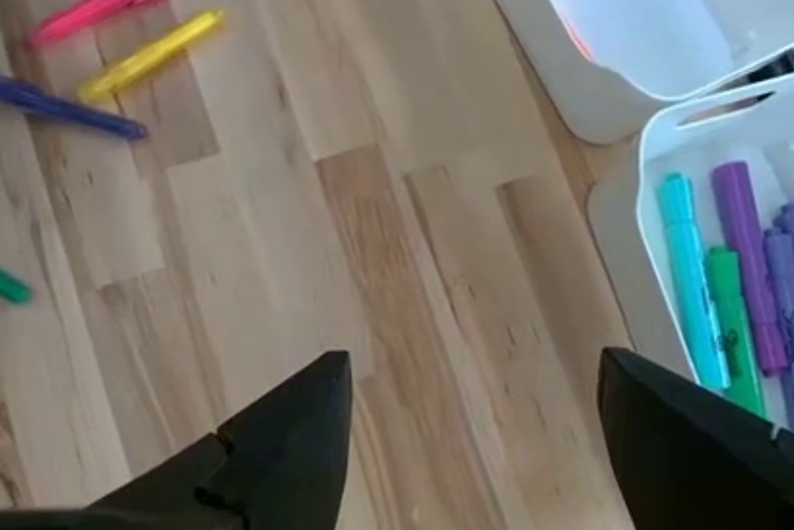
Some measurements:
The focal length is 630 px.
Q: Which side of the yellow marker at column 160, row 51, right or left in the camera view, faces away from the blue marker at column 697, row 315?
A: Left.
Q: In the camera's view, which way would the yellow marker at column 160, row 51 need to slide to line up with the blue marker at column 697, row 315: left or right?
A: Right.
